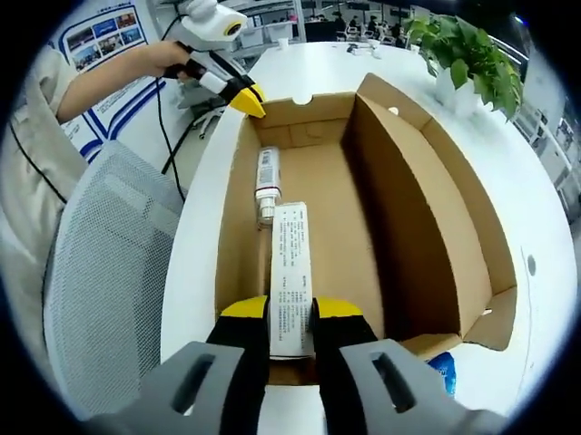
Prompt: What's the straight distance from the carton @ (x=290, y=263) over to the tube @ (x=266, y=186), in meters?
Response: approximately 0.12 m

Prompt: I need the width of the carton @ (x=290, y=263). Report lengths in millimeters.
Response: approximately 27 mm

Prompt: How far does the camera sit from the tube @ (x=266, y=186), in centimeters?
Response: approximately 22 cm

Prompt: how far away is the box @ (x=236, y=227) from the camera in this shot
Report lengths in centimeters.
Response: approximately 16 cm

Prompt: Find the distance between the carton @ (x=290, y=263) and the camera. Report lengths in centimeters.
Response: approximately 13 cm

